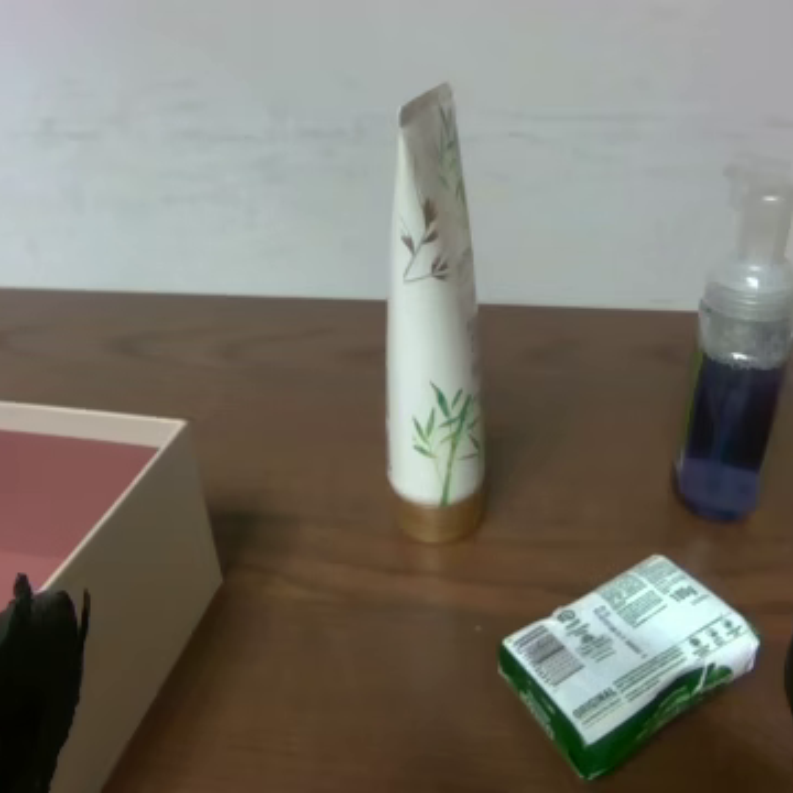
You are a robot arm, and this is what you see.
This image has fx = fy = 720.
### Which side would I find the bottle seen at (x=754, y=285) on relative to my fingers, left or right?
Right.

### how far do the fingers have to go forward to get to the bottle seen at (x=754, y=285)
0.248 metres.

